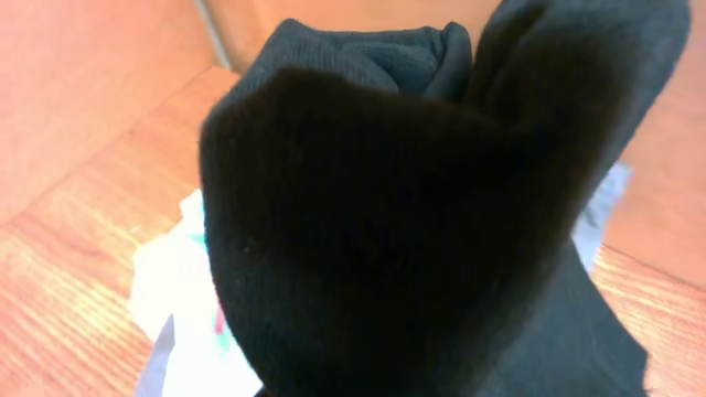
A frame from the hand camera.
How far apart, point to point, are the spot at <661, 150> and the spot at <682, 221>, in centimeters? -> 7.3 cm
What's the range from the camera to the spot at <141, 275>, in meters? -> Its depth is about 0.314 m.
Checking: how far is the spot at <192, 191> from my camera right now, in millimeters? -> The spot at <192, 191> sits about 369 mm away.
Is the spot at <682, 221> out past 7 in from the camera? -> yes
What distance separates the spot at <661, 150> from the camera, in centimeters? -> It's roughly 23.8 cm from the lens.
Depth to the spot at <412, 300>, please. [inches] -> 3.0 in.
